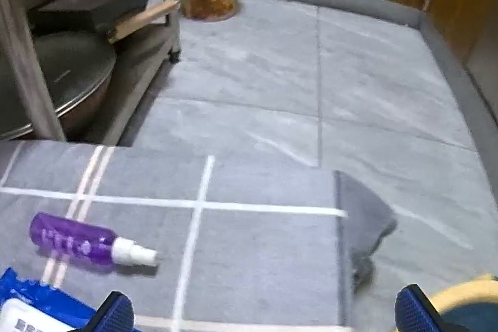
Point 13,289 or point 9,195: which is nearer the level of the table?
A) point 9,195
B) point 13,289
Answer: A)
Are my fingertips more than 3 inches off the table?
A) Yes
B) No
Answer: A)
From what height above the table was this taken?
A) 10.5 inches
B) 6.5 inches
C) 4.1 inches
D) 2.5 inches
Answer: A)
